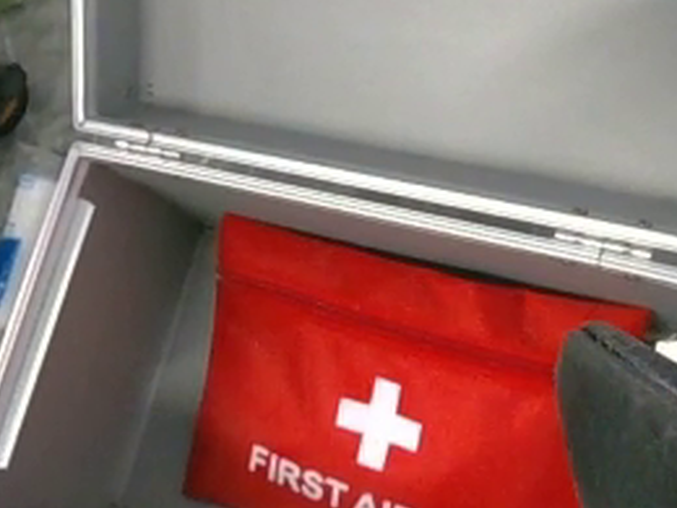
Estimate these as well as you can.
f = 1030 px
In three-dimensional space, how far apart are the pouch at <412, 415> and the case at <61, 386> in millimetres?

148 mm

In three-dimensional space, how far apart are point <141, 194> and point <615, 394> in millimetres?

350 mm

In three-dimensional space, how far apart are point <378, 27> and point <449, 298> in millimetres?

109 mm

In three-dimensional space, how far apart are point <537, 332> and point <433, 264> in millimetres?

52 mm

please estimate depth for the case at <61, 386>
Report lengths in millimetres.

429 mm

